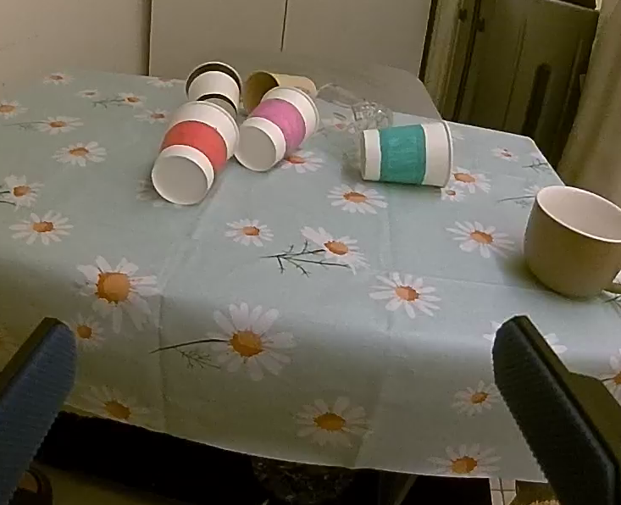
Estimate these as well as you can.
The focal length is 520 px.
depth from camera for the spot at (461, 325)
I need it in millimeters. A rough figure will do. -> 371
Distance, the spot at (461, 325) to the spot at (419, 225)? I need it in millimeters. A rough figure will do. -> 141
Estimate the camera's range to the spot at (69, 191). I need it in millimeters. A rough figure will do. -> 455
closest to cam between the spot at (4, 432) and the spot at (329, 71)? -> spot at (4, 432)
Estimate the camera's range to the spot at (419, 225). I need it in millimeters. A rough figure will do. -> 487
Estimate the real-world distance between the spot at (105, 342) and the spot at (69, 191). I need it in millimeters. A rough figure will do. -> 166
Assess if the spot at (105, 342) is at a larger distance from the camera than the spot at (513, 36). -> no
